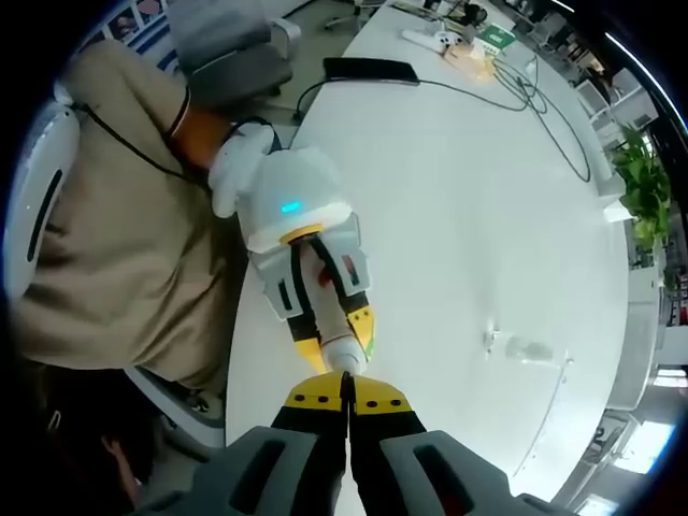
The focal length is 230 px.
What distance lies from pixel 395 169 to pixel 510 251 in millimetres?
203

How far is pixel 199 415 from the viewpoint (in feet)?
0.797

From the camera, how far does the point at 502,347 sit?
0.258 metres

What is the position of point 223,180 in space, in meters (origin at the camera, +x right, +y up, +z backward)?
(-0.071, 0.047, -0.104)

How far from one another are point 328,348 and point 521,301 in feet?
0.968

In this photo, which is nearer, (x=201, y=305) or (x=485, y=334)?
(x=201, y=305)

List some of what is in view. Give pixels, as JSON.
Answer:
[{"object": "plant", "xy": [643, 183]}, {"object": "grey chair", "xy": [225, 49]}]

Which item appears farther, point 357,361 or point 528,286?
point 528,286

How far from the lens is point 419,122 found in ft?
0.927

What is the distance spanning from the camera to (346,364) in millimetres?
136

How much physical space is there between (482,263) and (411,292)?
0.364ft

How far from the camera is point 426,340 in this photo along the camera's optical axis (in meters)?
0.244

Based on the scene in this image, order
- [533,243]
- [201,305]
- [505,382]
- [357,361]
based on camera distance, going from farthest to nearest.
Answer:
[533,243]
[505,382]
[201,305]
[357,361]

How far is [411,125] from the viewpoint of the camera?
27.9cm

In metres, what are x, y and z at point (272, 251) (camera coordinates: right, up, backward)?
(-0.064, 0.012, -0.173)

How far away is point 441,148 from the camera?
0.280 m

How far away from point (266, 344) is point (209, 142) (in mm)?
285

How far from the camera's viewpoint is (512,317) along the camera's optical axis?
265 mm
